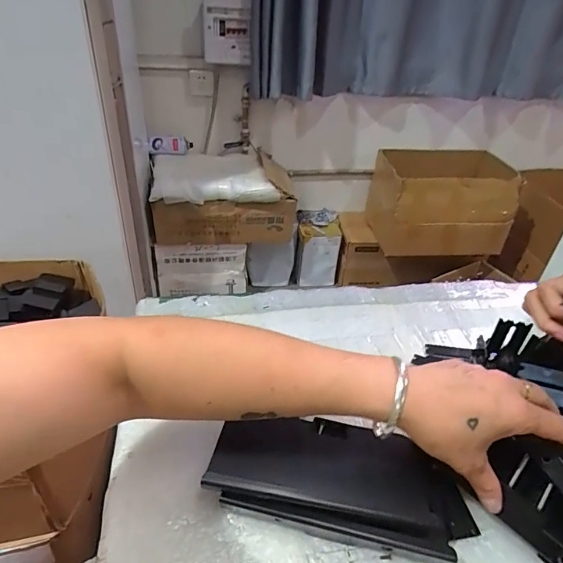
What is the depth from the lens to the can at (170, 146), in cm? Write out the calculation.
Edges: (147, 145), (193, 145)
True size across the view: about 16.9 cm
Apparent size = 193 - 147 = 46 px
Focal length: about 430 px
Depth = focal length * true size / apparent size = 430 * 16.9 / 46 = 158.0 cm
